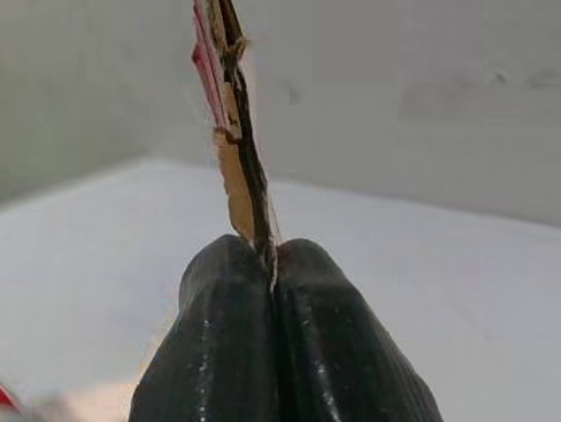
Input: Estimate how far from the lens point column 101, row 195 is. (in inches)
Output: around 29.6in
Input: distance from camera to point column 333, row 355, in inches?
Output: around 2.5in
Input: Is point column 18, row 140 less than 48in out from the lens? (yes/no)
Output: yes
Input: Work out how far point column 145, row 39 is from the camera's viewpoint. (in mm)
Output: around 836mm
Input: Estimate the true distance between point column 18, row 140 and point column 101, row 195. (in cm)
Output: around 32.0cm
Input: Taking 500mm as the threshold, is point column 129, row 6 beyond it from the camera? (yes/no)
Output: yes
